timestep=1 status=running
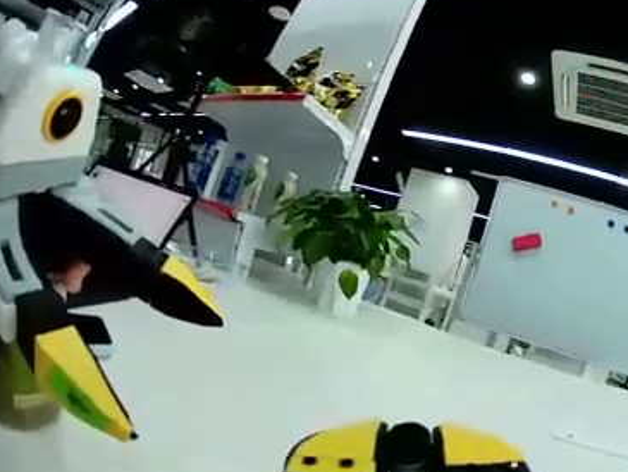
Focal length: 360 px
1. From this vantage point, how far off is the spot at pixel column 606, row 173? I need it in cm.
306.8 cm
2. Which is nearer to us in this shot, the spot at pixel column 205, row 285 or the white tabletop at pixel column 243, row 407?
the white tabletop at pixel column 243, row 407
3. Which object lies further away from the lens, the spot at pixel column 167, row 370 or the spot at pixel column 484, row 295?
the spot at pixel column 484, row 295
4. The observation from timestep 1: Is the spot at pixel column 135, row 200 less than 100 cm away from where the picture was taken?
yep
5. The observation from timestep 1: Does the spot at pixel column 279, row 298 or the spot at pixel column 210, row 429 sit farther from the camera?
the spot at pixel column 279, row 298
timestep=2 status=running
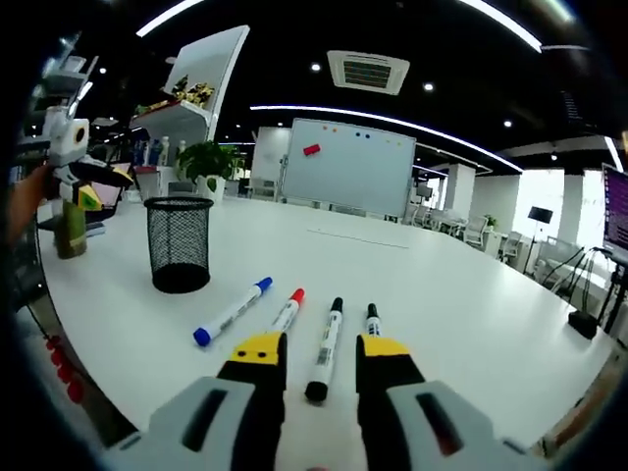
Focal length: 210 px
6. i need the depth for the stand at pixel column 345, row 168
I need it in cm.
135.7 cm
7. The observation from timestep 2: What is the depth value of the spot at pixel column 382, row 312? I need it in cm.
22.2 cm
